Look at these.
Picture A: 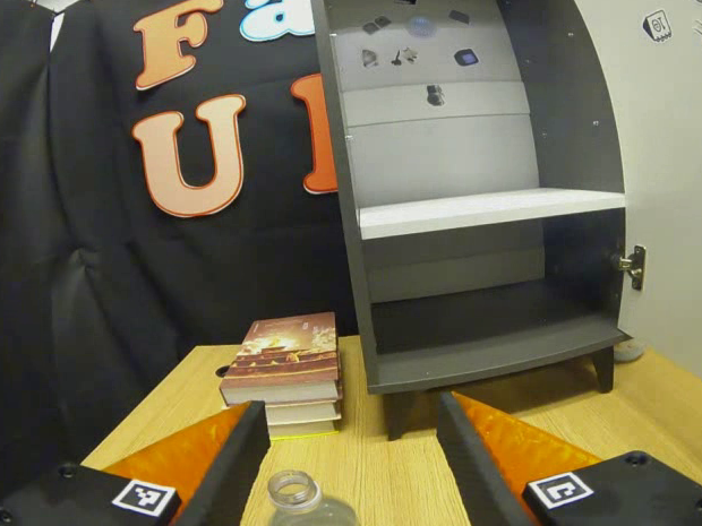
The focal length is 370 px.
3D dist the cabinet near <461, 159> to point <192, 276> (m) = 0.704
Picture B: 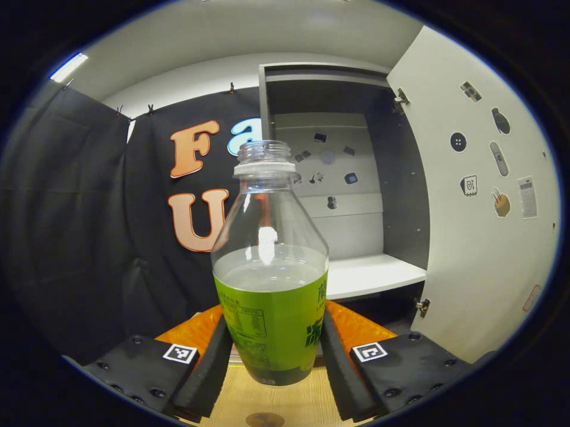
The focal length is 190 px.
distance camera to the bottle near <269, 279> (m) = 0.077
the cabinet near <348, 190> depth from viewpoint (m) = 0.629
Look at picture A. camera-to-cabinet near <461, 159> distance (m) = 0.620
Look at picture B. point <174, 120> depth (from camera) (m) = 0.819
